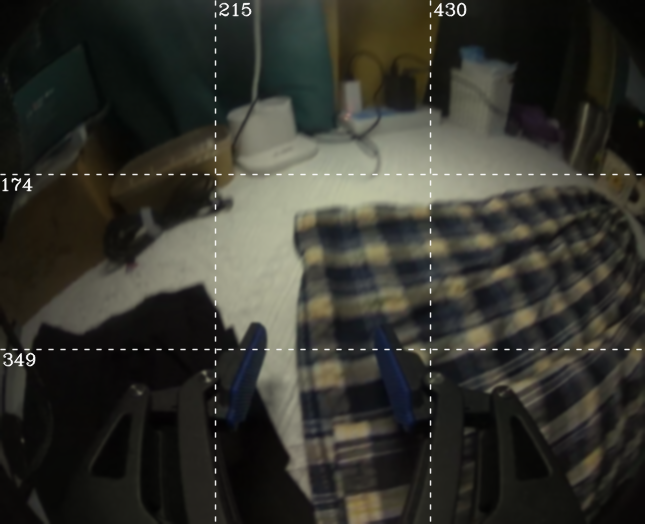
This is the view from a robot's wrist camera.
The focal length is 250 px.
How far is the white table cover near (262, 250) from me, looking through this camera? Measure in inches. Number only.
7.9
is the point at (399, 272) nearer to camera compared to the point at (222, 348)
Nope.
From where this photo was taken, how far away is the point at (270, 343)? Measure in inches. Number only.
5.9
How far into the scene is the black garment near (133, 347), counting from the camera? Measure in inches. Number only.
4.8
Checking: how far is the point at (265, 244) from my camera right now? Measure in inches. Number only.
8.1
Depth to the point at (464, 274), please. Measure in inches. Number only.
6.3
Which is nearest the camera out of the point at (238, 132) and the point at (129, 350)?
point at (129, 350)
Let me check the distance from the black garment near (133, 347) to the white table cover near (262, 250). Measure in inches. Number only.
5.0
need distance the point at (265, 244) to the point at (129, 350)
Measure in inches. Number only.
5.5
